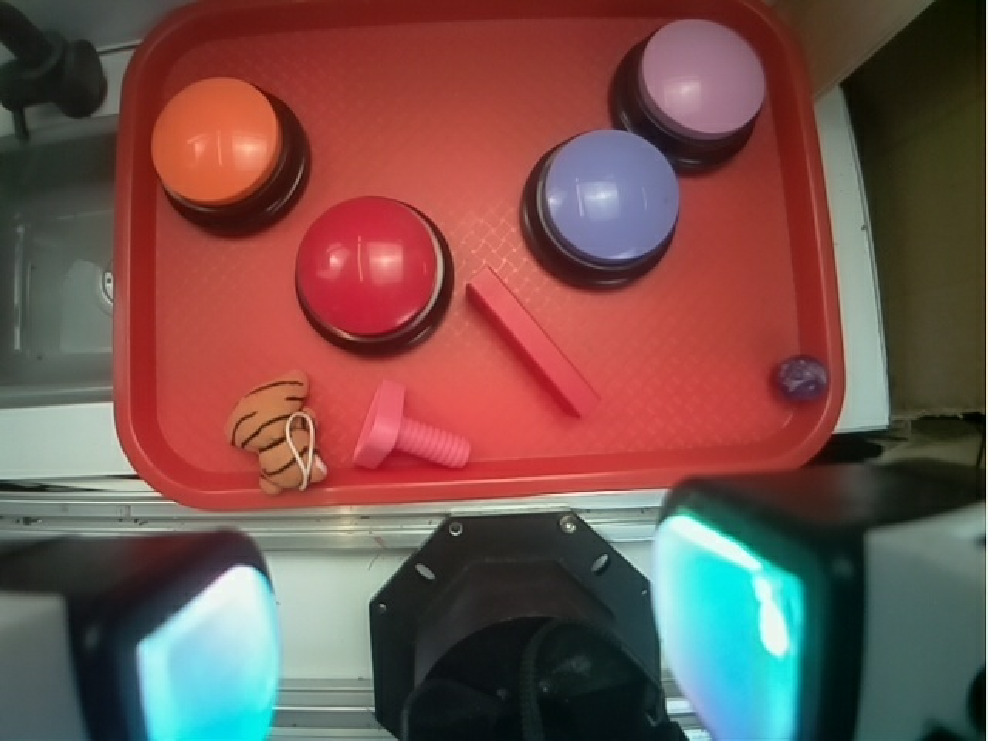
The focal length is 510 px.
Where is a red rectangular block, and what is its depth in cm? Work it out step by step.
Location: (531, 343)
Opposite edges: (474, 277), (591, 411)
Span in the image = √((591 − 474)² + (411 − 277)²) = 178 px
Actual span ≈ 9.0 cm
Depth = focal length × actual span / span in the image = 510 × 9.0 / 178 = 25.8 cm
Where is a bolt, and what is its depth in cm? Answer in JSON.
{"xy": [405, 433], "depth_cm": 25.7}
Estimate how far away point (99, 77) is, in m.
0.29
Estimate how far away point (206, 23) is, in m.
0.28
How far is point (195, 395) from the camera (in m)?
0.28
